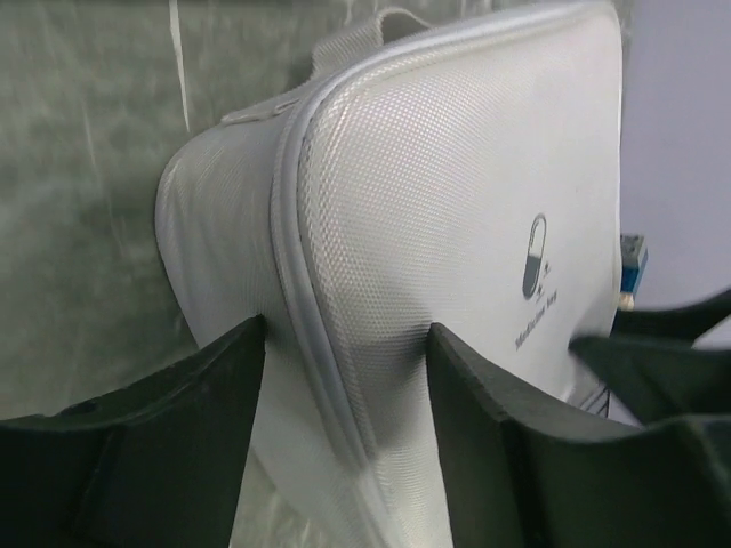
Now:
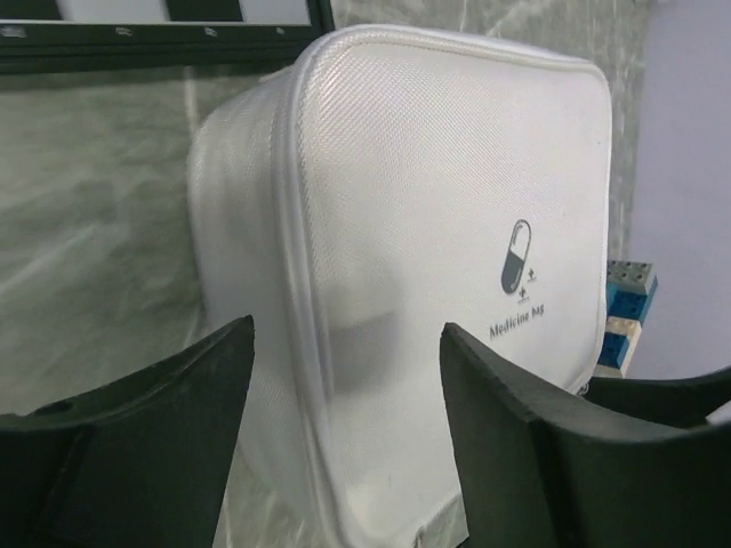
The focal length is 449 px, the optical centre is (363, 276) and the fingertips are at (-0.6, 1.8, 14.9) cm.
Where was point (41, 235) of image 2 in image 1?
out of view
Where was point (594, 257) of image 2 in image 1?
[608, 227]
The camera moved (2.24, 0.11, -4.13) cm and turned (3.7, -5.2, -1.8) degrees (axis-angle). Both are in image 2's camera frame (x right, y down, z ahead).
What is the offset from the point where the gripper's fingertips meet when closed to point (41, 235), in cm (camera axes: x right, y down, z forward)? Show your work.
In image 1: out of view, so can't triangulate
Depth by eye ≈ 17.7 cm
Right of the camera ≈ -12.9 cm
Down from the camera ≈ -1.7 cm
From the fingertips = (right, down, depth) - fingertips = (-12.9, -1.7, 17.7) - (-0.6, 1.8, 14.9) = (-12.3, -3.5, 2.8) cm
Between the fingers? no
